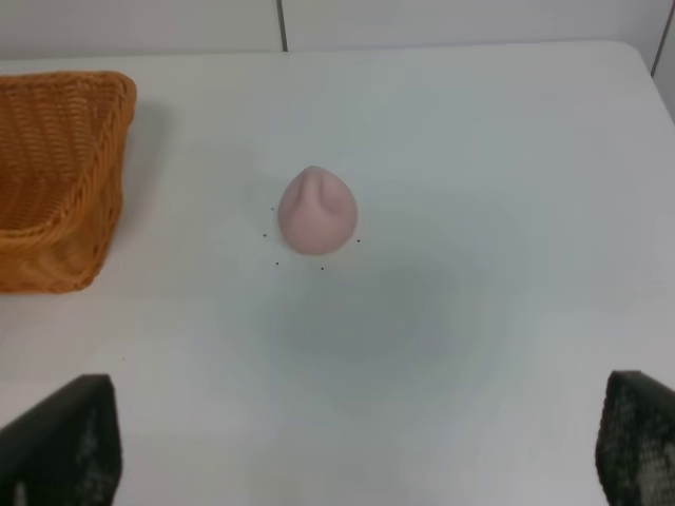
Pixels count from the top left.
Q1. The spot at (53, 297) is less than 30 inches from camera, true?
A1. yes

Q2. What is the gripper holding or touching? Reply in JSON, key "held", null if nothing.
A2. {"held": null}

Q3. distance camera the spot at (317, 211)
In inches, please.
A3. 19 inches

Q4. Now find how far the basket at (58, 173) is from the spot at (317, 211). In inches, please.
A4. 10 inches

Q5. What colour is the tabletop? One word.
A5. White

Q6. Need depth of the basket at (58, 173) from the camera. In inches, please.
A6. 23 inches

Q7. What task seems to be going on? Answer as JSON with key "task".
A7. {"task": "possibly picking up the pink object and putting it in the basket"}

